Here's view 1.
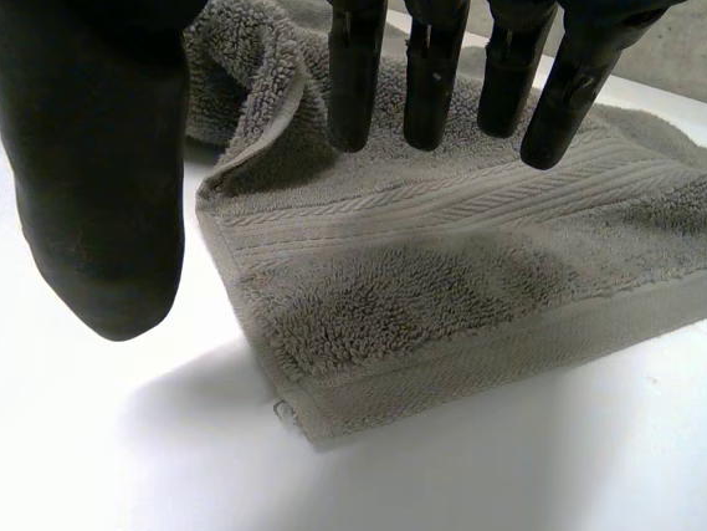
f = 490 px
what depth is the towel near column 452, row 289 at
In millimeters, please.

166

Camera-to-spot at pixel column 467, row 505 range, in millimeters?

109

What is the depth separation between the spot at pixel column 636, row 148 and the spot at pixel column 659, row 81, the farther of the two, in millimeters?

397

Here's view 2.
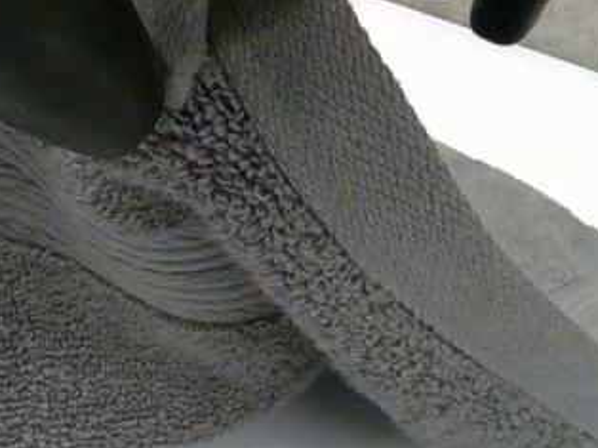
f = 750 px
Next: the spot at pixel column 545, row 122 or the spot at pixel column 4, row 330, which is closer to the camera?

spot at pixel column 4, row 330

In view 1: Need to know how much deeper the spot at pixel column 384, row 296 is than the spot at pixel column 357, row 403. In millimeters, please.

32

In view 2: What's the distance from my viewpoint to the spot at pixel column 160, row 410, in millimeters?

192

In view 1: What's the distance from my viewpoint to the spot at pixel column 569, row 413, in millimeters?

134

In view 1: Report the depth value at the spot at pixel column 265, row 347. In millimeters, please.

136

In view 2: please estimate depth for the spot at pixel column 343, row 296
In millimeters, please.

153

